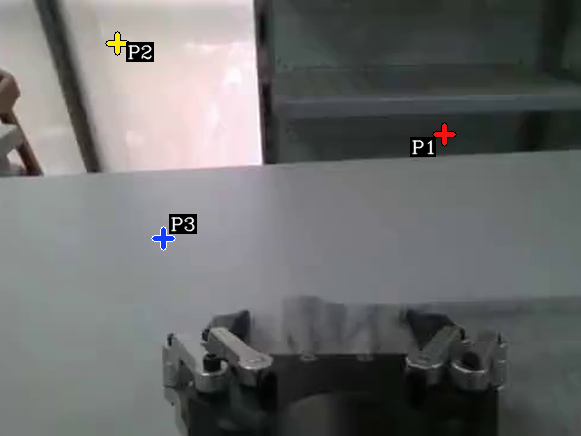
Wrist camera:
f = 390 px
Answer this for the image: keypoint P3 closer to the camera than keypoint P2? Yes.
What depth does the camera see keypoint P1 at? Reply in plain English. It's about 1.34 m away.
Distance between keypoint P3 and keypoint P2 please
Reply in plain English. approx 1.34 m
